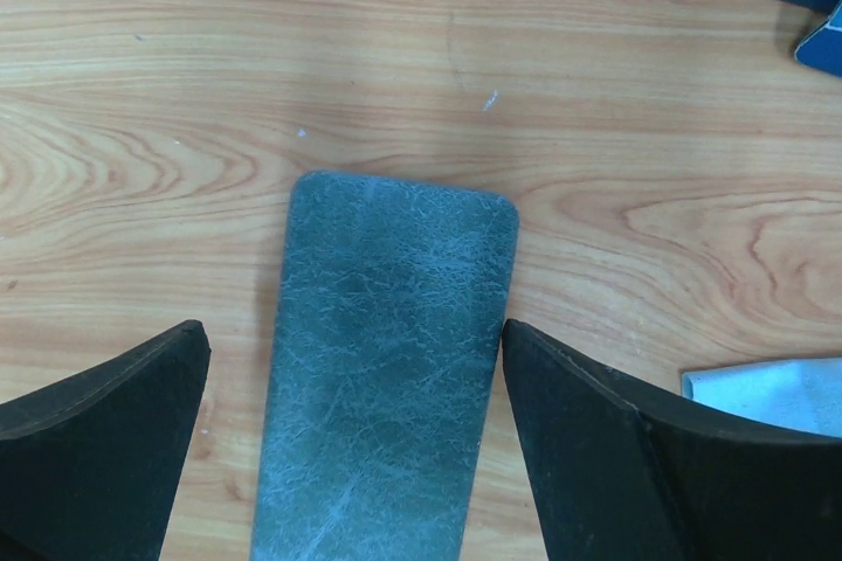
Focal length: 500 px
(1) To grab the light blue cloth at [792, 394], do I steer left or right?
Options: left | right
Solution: right
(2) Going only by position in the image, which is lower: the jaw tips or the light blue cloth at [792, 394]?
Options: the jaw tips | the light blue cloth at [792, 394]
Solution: the light blue cloth at [792, 394]
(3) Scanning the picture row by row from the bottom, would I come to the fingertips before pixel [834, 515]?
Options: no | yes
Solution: no
